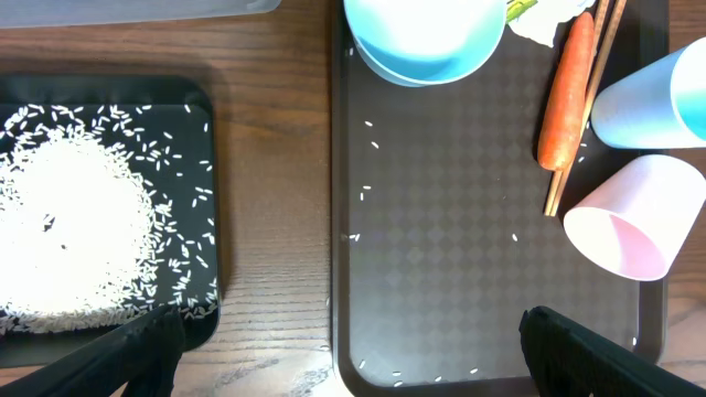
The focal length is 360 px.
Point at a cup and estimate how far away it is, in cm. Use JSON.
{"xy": [626, 214], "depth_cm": 25.3}
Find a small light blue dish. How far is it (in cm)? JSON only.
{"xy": [427, 40], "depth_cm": 29.3}
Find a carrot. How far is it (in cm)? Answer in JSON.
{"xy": [559, 136], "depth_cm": 28.9}
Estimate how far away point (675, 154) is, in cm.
33.6
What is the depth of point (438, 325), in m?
0.302
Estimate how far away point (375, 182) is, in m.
0.293
